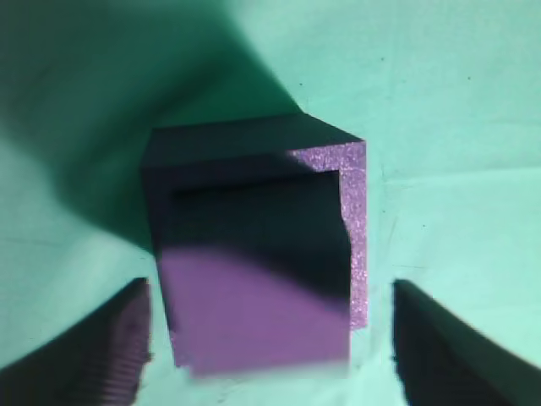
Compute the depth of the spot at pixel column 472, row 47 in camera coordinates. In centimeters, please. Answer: 23.2 cm
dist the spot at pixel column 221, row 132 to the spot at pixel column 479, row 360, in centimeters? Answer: 14.1 cm
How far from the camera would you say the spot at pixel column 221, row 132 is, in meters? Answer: 0.189 m
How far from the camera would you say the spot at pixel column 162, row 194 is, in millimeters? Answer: 145 mm
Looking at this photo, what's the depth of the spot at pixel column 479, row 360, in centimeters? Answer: 7.7 cm
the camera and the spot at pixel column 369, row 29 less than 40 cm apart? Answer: Yes
